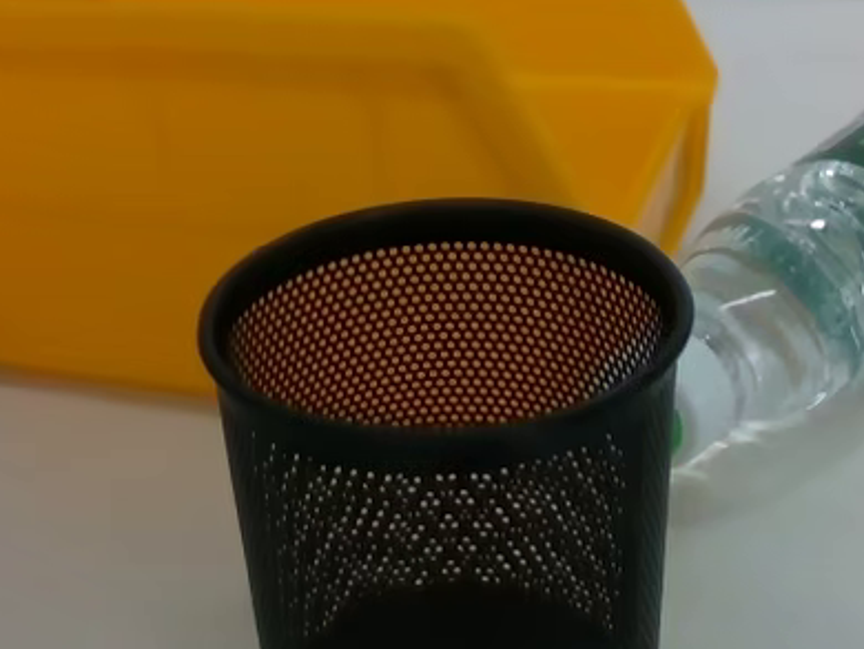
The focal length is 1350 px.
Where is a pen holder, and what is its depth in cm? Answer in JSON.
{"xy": [446, 373], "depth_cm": 26.6}
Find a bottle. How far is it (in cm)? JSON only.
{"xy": [825, 271], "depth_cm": 34.0}
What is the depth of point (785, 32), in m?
0.619
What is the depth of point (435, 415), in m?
0.270
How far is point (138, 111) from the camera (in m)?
0.344
